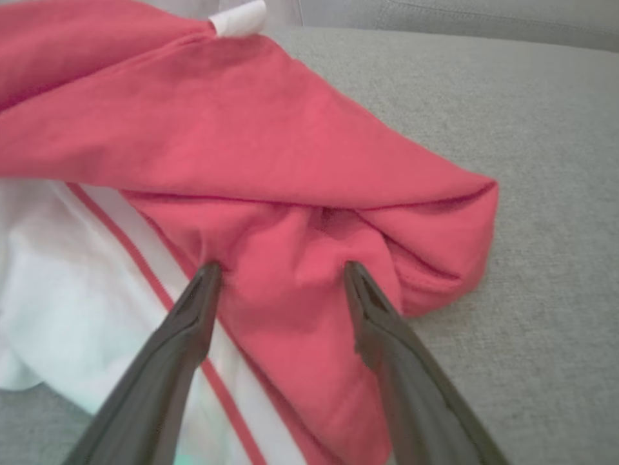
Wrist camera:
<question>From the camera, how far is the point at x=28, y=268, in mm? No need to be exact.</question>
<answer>Estimated at 87 millimeters.</answer>
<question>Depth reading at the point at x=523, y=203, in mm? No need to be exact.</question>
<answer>Estimated at 165 millimeters.</answer>
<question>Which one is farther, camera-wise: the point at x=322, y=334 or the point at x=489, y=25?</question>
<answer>I'd go with the point at x=489, y=25.</answer>
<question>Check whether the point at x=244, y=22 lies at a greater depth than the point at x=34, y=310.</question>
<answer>yes</answer>
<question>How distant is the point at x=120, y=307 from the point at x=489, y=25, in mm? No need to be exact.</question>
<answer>They're about 571 millimeters apart.</answer>
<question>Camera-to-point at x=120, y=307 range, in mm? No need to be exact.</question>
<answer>92 millimeters from the camera.</answer>
